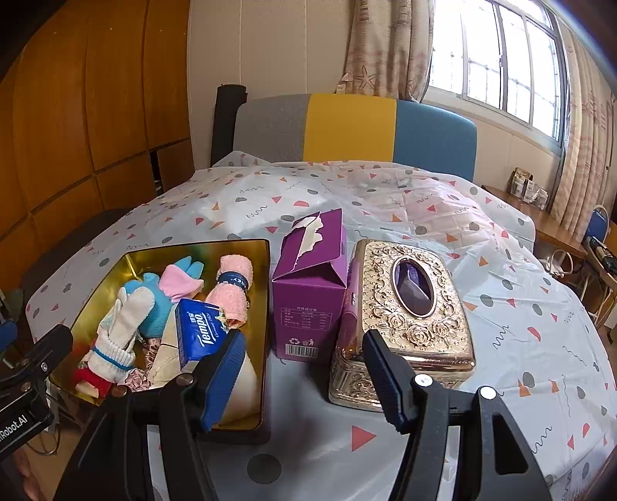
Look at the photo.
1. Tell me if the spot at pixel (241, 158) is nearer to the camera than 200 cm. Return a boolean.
True
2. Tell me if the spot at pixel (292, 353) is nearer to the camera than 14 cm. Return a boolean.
False
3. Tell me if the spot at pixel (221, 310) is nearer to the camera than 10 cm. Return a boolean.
False
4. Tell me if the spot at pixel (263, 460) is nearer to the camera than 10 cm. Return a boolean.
False
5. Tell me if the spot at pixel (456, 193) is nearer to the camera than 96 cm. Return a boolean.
True
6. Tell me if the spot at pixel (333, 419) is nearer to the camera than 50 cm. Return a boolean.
True
